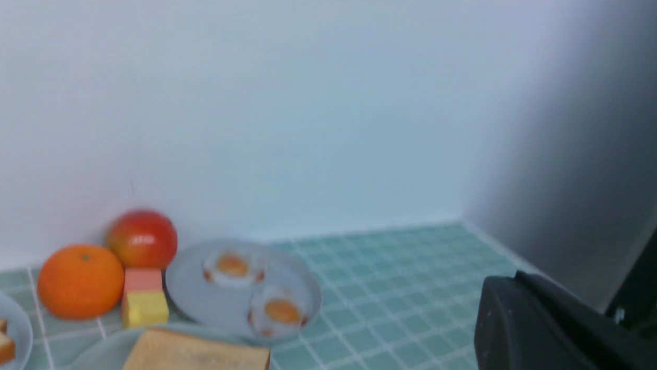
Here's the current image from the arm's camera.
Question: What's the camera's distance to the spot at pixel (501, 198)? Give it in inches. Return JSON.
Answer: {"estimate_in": 41.3}

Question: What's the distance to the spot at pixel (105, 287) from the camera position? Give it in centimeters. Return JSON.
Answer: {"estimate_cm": 45.9}

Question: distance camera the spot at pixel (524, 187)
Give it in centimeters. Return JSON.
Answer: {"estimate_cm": 108.7}

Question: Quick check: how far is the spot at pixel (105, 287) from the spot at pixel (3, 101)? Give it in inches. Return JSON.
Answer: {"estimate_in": 7.6}

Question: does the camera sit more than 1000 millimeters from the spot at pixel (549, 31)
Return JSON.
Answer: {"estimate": false}

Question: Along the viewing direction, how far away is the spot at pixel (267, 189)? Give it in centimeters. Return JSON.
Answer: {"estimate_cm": 65.9}

